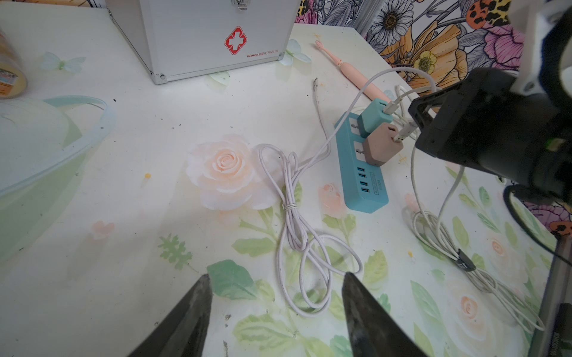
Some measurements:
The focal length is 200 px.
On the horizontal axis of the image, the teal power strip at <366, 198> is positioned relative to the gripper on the right.
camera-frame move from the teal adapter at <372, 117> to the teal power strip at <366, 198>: 0.026 m left, 0.114 m down and 0.039 m back
